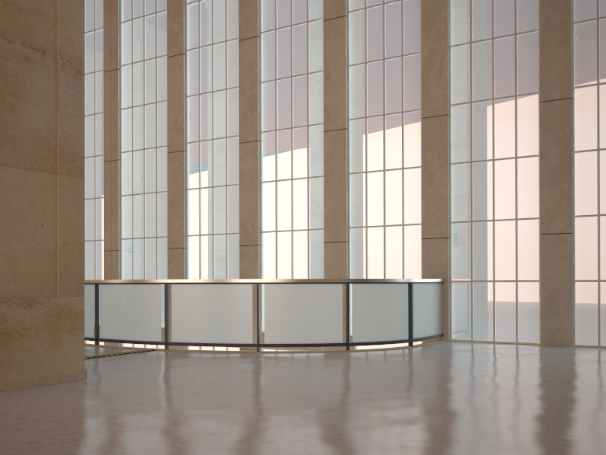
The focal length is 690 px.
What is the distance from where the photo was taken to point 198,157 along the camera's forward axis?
24.8 metres

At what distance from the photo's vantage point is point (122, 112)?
88.3ft

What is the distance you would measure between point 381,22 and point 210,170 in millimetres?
7664

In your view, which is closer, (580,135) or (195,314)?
(195,314)

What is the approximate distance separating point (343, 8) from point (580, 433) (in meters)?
17.1

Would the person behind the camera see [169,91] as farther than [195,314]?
Yes

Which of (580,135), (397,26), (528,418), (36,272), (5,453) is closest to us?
(5,453)

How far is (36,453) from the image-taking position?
6619 mm

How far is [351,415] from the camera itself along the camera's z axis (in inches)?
337

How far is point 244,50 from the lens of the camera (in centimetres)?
2384

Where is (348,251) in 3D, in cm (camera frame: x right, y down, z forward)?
(142, 74, 2136)

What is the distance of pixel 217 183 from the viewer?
2427cm

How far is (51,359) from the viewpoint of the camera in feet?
37.1

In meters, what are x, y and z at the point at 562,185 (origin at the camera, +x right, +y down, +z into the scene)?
(6.76, -1.09, 18.13)

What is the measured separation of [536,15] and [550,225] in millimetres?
5656

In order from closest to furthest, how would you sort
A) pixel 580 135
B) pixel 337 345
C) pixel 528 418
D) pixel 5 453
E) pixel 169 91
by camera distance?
pixel 5 453 → pixel 528 418 → pixel 337 345 → pixel 580 135 → pixel 169 91

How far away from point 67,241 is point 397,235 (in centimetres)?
1120

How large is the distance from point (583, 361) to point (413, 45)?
10.7 meters

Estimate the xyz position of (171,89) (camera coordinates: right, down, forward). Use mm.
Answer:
(-4820, -5006, 25475)

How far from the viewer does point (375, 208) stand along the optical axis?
21.0 m

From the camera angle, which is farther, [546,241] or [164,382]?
[546,241]

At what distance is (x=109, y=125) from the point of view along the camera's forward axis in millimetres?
27038

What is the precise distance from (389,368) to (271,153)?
11514mm
